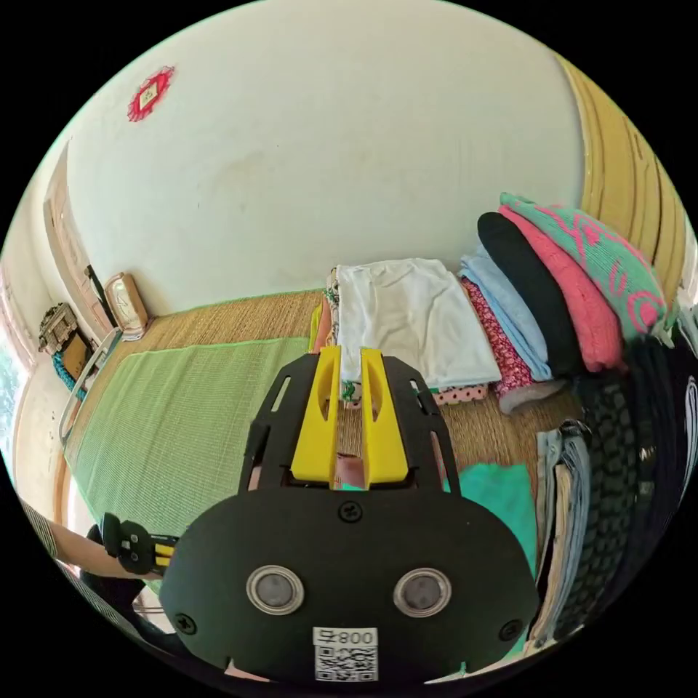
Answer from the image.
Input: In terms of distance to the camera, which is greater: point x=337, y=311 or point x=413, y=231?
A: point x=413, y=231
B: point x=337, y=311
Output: A
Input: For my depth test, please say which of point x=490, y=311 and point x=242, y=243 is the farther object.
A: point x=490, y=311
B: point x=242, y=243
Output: B
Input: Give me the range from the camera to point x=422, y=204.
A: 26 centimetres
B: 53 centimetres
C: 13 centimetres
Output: B
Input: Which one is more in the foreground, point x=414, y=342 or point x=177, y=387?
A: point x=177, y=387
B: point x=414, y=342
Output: B
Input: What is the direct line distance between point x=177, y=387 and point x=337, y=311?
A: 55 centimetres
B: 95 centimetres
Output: A
